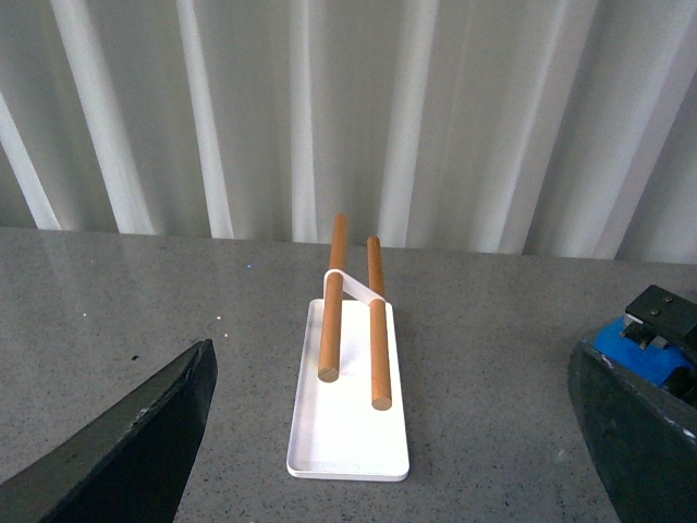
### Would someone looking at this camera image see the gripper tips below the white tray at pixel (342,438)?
no

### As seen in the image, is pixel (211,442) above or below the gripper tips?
below

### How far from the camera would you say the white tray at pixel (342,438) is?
about 39.2 cm

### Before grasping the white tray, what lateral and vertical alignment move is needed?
1.4 cm to the left and 26.0 cm down

